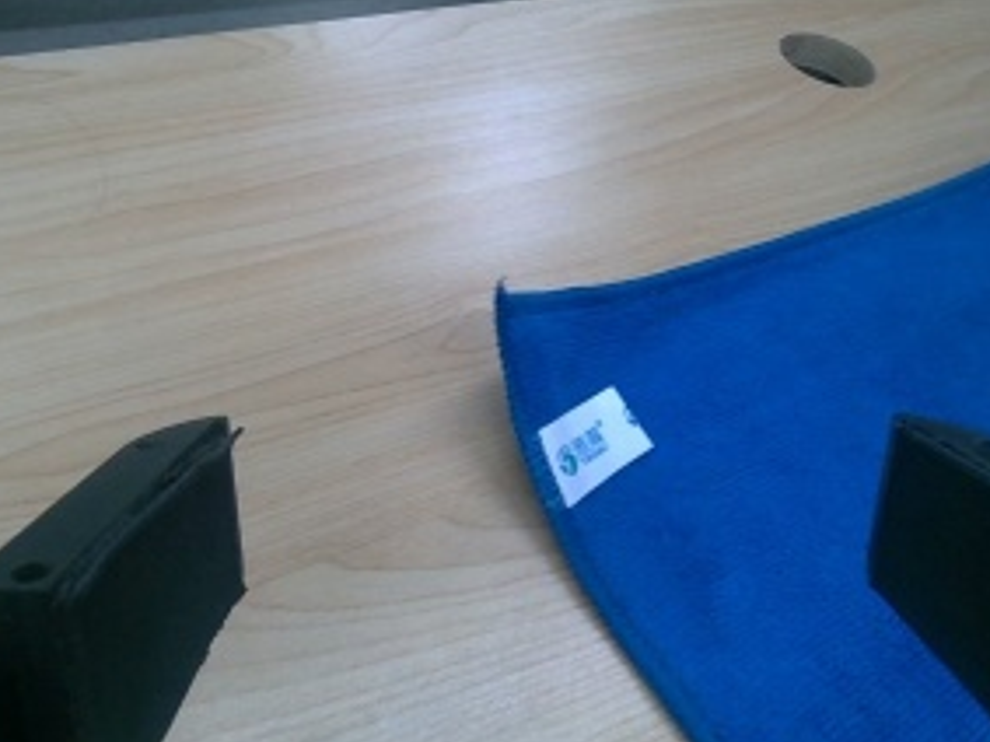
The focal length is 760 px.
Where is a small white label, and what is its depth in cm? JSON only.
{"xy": [592, 439], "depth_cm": 20.3}
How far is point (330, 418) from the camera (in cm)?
20.5
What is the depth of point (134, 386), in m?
0.202
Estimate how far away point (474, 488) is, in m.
0.199
